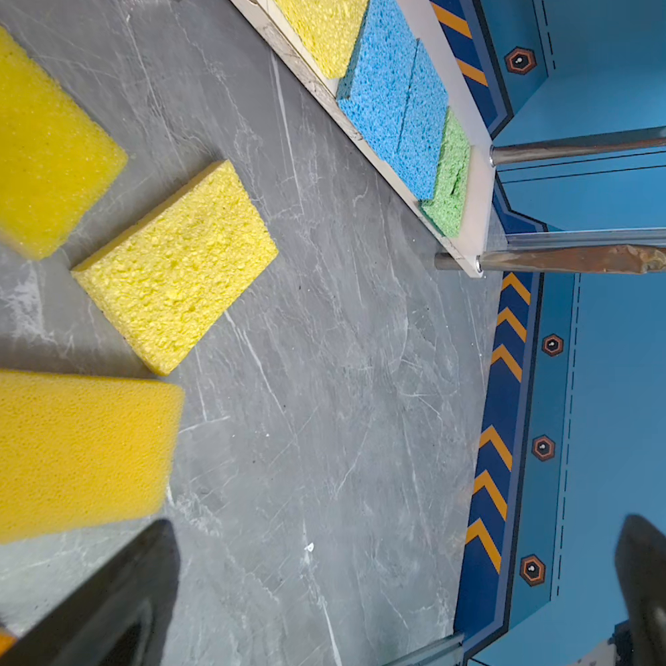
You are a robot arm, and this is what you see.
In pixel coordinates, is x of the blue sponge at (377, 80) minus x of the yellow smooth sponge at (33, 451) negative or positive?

positive

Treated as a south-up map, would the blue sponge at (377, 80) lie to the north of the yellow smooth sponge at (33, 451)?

no

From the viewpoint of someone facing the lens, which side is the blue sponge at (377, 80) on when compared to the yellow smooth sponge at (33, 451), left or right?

left

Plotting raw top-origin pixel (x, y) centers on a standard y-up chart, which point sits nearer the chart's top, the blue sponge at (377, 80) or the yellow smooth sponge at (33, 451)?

the yellow smooth sponge

